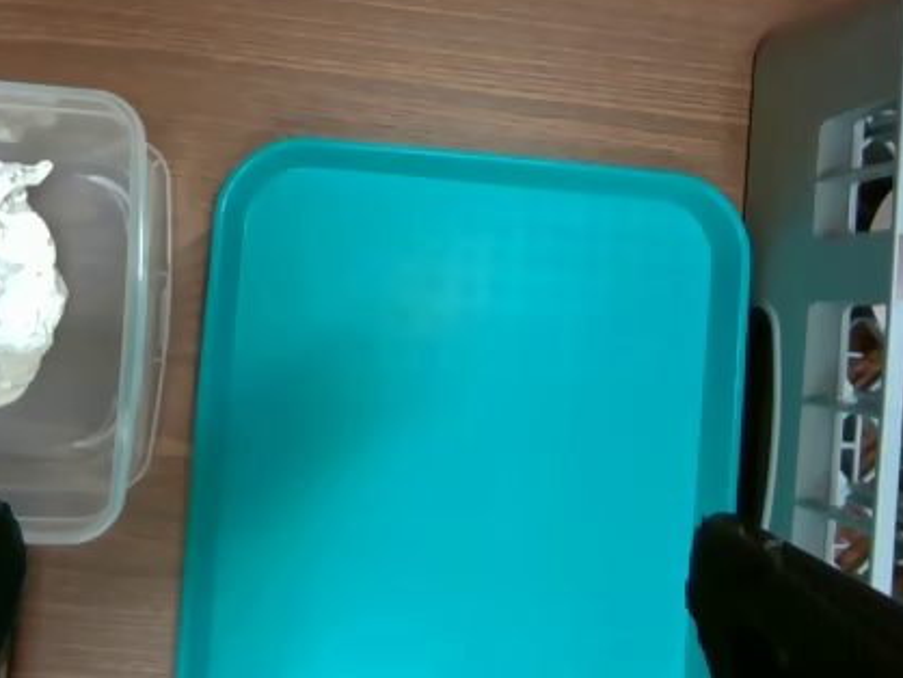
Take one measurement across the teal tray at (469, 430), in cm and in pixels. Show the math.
Actual span ≈ 30.5 cm
Edges: (199, 404), (738, 445)
Span in the image = √((738 − 199)² + (445 − 404)²) = 541 px
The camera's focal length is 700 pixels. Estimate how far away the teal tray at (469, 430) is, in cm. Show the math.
Depth = focal length × actual span / span in the image = 700 × 30.5 / 541 = 39.5 cm
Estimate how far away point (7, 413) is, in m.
0.376
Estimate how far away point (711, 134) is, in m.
0.419
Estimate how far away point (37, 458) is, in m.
0.377
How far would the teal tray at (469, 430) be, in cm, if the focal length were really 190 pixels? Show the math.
Depth = focal length × actual span / span in the image = 190 × 30.5 / 541 = 10.7 cm
